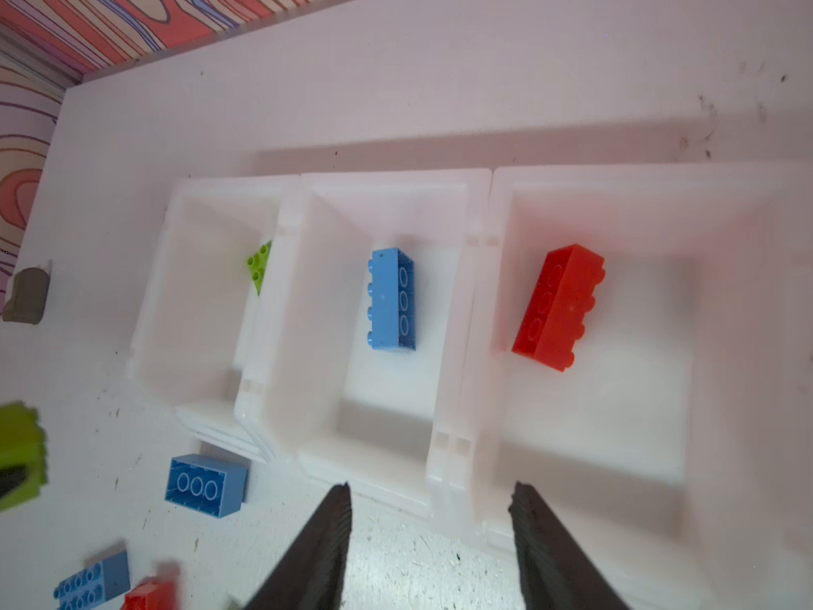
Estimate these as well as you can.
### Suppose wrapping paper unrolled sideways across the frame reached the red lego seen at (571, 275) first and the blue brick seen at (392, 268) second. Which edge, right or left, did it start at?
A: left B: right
B

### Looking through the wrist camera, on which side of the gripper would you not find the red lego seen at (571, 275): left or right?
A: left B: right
A

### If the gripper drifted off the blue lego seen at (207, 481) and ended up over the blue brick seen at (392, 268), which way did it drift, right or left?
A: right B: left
A

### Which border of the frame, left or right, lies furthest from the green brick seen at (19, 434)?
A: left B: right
B

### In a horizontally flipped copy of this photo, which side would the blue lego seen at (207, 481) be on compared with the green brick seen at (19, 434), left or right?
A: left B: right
A

